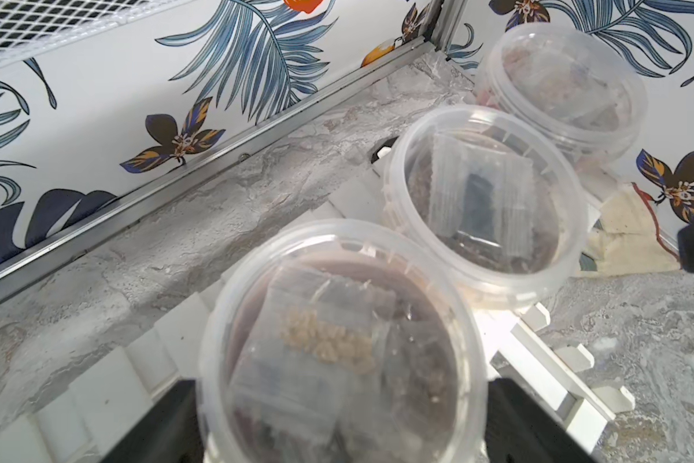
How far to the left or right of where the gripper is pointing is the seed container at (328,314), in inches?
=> 0.2 inches to the left
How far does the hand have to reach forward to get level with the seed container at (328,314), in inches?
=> 0.6 inches
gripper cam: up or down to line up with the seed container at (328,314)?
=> up
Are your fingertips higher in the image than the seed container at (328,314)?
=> no
